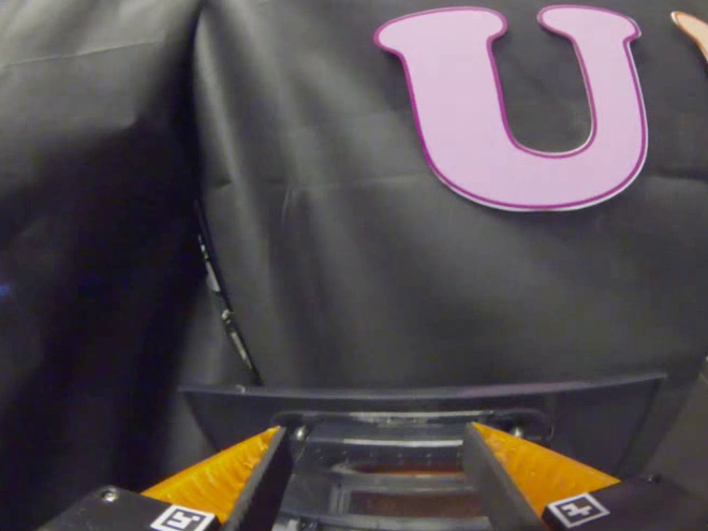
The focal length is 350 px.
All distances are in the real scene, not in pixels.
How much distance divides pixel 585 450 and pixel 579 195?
0.305 meters

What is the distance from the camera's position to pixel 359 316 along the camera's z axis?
17.47 inches

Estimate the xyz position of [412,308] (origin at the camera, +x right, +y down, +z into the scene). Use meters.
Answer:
(0.073, 0.061, 0.432)

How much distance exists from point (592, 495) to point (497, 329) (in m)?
0.373

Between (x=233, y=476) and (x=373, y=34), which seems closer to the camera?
(x=233, y=476)

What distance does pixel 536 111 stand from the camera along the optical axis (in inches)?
12.35

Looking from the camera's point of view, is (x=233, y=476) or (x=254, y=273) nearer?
(x=233, y=476)

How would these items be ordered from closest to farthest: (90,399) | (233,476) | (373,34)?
(233,476), (90,399), (373,34)

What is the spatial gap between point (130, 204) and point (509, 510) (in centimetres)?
36.2

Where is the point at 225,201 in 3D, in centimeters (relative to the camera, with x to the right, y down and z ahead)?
(-14.1, -8.3, 36.4)

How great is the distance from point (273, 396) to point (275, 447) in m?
0.099

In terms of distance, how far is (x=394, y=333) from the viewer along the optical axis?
442mm

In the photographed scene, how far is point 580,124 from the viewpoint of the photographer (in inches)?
11.78

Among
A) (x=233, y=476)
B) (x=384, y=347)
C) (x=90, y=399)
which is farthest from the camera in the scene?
(x=384, y=347)

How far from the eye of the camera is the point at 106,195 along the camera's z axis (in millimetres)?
251

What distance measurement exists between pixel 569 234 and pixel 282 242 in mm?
336

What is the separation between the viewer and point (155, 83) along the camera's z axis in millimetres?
270

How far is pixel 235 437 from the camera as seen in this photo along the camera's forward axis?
0.231m

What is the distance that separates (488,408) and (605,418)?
0.088m

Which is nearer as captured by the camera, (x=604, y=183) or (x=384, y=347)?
(x=604, y=183)

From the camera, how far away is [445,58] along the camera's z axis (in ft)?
1.035

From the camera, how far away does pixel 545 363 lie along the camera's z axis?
15.52 inches

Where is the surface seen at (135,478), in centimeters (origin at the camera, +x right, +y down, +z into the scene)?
(-24.0, 24.9, 24.9)
